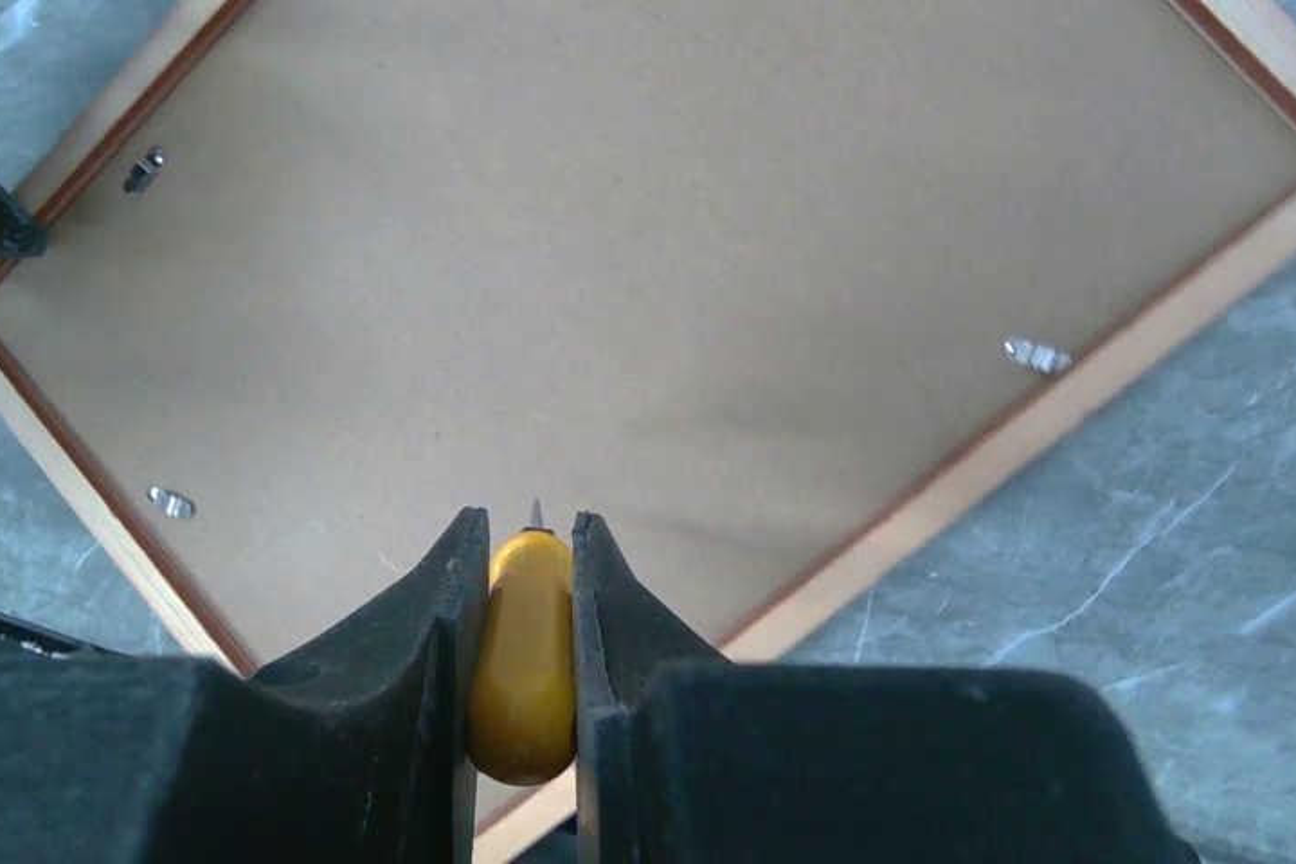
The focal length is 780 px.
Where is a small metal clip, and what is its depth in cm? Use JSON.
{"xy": [1041, 359], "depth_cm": 27.0}
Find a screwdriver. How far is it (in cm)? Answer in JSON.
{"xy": [521, 711], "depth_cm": 9.5}
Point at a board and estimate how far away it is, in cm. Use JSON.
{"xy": [616, 260], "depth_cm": 28.7}
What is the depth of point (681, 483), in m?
0.287
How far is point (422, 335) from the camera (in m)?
0.301
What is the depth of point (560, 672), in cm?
9.9
